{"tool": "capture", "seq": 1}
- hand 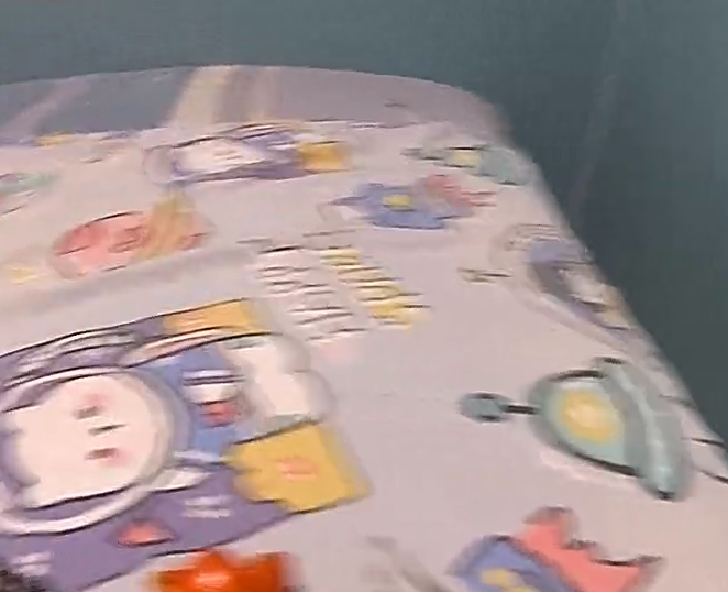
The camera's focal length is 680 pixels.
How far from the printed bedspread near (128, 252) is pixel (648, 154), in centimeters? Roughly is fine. 112 cm
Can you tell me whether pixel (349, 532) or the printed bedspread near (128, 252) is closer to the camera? Pixel (349, 532)
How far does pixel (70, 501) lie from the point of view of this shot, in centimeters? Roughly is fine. 37 cm
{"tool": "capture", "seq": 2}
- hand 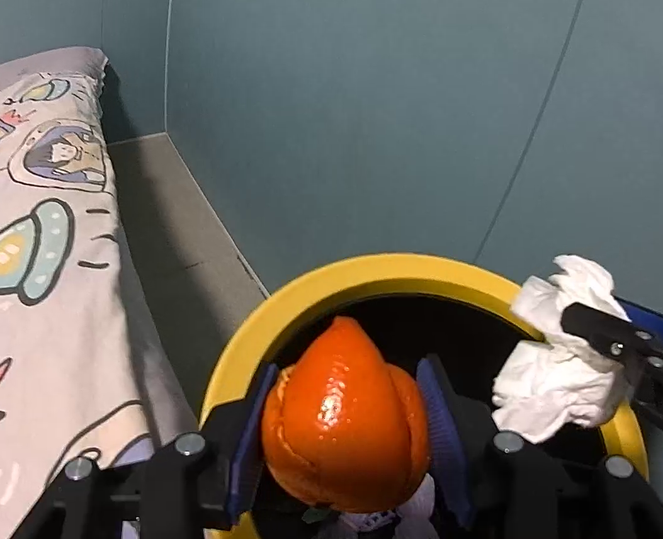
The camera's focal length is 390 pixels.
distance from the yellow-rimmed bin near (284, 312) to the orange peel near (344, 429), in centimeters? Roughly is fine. 14 cm
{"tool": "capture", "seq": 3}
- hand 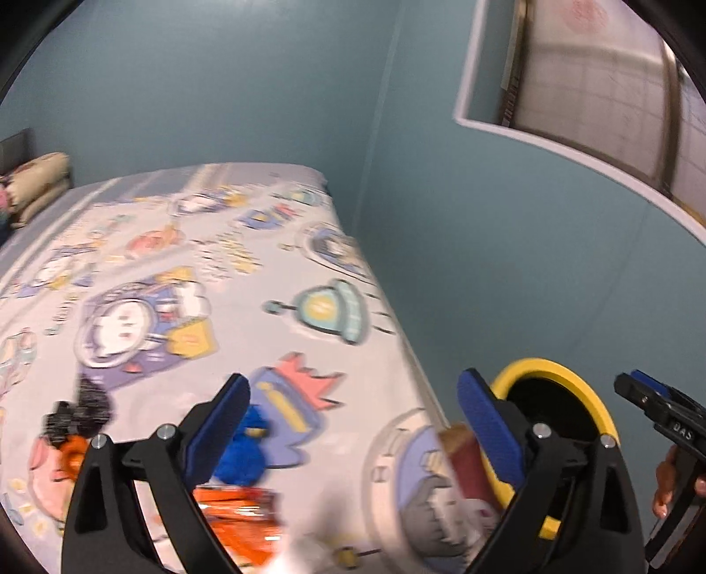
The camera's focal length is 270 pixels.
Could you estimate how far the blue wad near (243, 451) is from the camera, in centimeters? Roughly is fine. 21 cm
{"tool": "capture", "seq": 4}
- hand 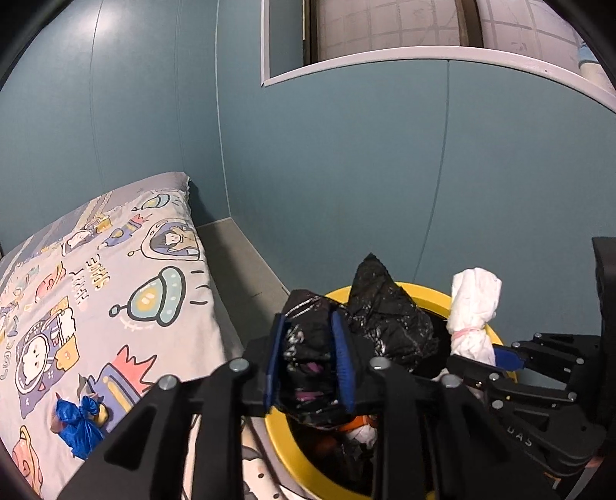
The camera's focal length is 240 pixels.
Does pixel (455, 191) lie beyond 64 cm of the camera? Nope
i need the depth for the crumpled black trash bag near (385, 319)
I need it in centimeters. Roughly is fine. 13 cm
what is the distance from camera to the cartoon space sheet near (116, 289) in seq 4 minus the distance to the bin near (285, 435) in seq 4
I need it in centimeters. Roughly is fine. 22 cm
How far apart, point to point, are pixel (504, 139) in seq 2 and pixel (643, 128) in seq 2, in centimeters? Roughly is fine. 14 cm
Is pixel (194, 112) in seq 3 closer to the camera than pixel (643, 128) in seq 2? Nope
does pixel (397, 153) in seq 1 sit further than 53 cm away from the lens Yep
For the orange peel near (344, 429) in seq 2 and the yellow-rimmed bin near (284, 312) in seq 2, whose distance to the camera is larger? The yellow-rimmed bin
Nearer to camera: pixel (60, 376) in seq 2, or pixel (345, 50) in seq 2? Pixel (60, 376) in seq 2
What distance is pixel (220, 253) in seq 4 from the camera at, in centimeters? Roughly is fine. 132 cm
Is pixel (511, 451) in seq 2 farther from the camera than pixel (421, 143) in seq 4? Nope
